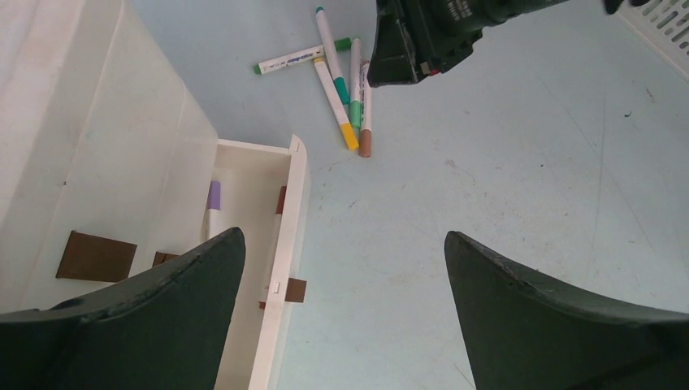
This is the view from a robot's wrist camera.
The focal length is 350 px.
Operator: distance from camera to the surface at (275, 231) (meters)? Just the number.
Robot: 0.356
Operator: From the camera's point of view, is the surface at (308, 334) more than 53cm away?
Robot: no
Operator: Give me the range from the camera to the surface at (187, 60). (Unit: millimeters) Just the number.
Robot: 419
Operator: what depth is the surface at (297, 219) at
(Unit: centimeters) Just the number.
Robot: 29.9
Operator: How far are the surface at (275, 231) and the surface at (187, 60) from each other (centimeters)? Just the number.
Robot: 24.1
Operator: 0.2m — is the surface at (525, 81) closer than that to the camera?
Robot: no
